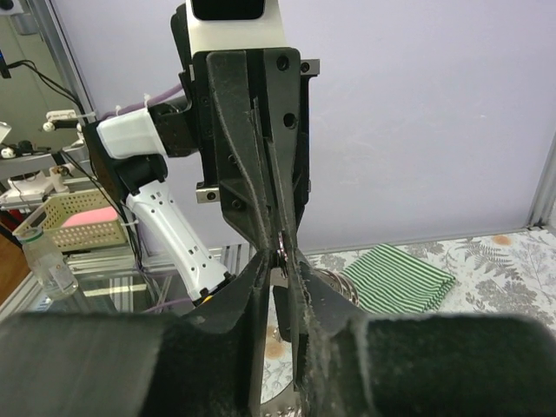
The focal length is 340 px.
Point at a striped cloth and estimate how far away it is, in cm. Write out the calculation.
Position in the image: (394, 282)
Edges: (352, 264), (438, 307)
Apparent size = sqrt((438 - 352)^2 + (307 - 264)^2) = 96 px
True size ≈ 19.2 cm
Depth = focal length * true size / apparent size = 340 * 19.2 / 96 = 68.0 cm
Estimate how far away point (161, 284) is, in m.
0.81
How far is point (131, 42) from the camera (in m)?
0.63
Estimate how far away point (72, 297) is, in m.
0.78
